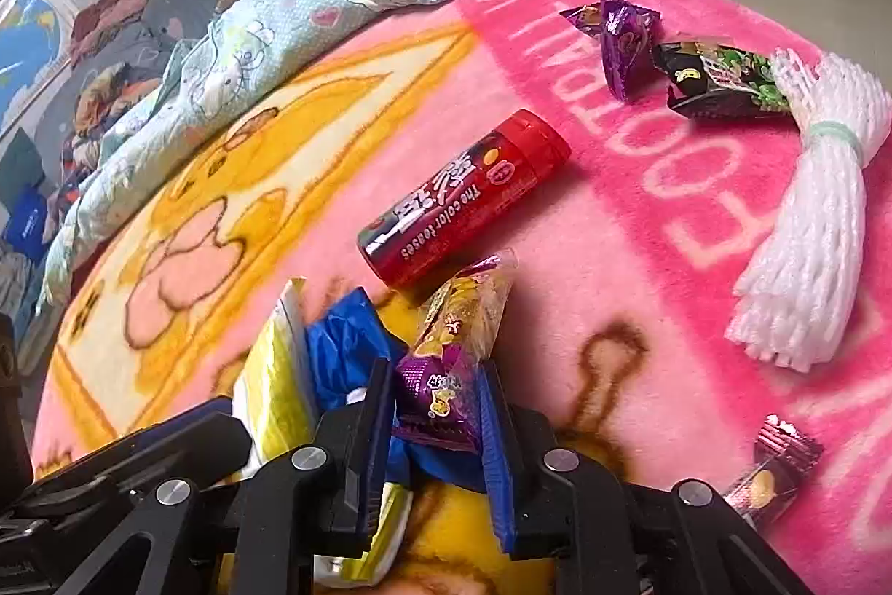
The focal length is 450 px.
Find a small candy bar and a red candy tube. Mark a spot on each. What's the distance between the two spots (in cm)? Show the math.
Small candy bar: at (772, 462), depth ≈ 7.7 cm
Red candy tube: at (463, 201), depth ≈ 17.1 cm
Gap in the image plane ≈ 10.1 cm
Depth gap = 17.1 − 7.7 = 9.4 cm
Total distance = √(gap in the image plane² + depth gap²) = √(10.1² + 9.4²) = 13.8 cm
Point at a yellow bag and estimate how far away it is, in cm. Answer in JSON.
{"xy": [277, 390], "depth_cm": 13.9}
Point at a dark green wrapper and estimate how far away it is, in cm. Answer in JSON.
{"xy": [715, 76], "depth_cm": 14.8}
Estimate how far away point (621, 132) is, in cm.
18.3
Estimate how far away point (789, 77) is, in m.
0.121
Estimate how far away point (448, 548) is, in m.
0.120
